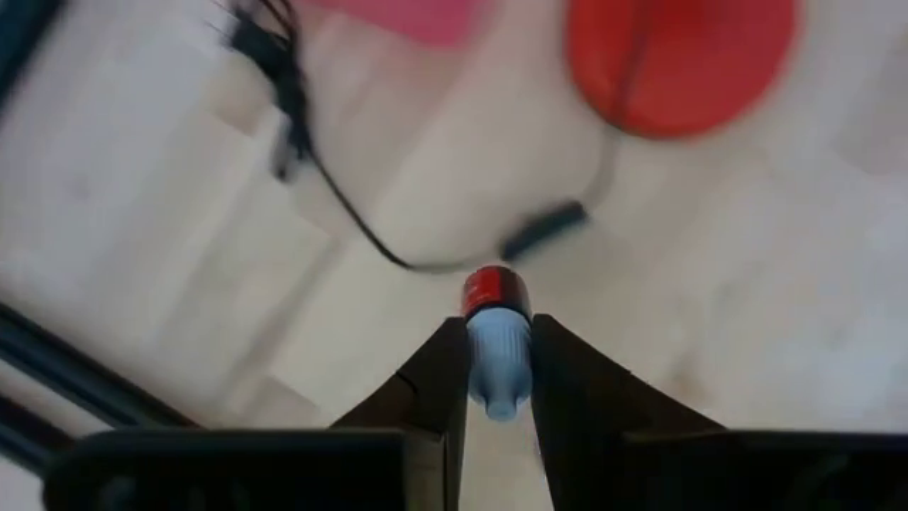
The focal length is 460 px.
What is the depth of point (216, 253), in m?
0.309
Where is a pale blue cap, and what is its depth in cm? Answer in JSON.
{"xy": [495, 339], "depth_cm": 9.7}
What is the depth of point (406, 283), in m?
0.312
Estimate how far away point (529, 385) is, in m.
0.092
